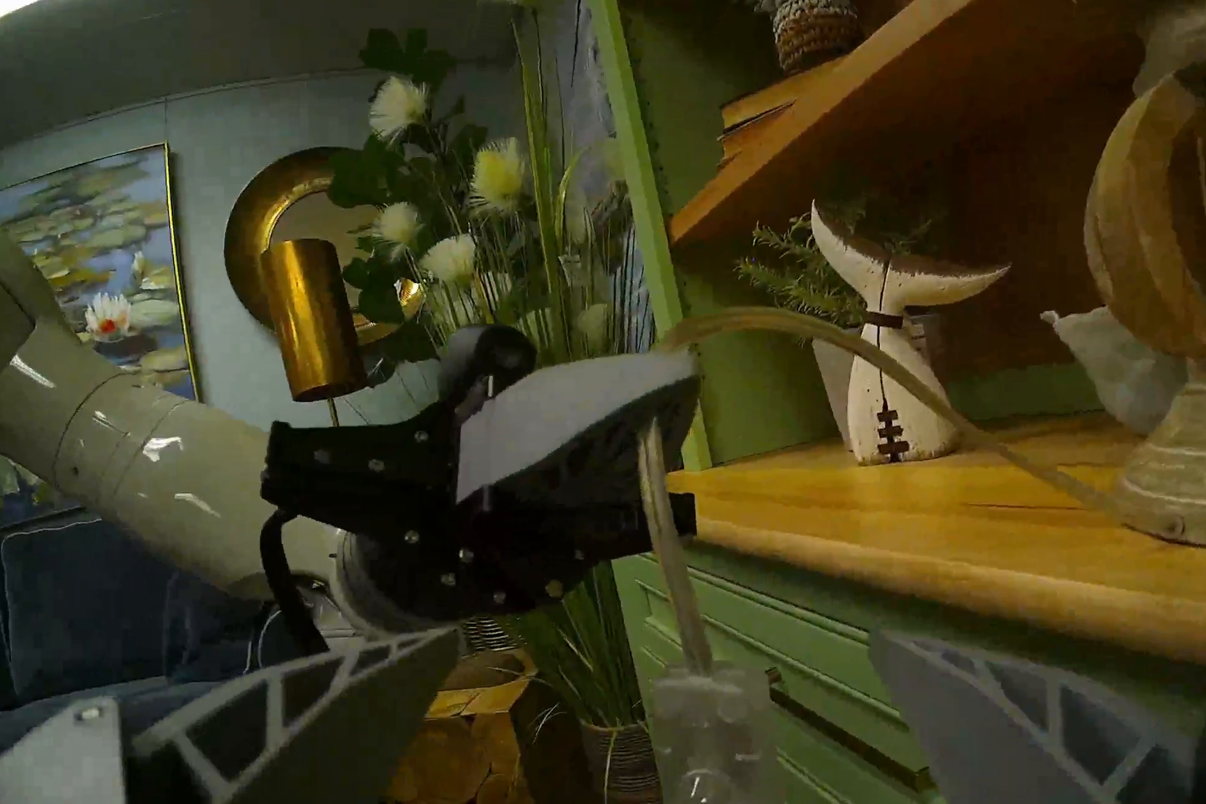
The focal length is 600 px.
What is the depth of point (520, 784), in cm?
118.0
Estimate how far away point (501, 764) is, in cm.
118.3
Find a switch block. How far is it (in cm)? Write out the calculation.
Position in the image: (725, 782)
Opposite edges: (663, 792), (779, 777)
Apparent size = √((779 − 663)² + (792 − 777)²) = 117 px
Actual size ≈ 2.6 cm
Distance = focal length × actual size / apparent size = 600 × 2.6 / 117 = 13.3 cm
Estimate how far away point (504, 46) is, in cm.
220.3
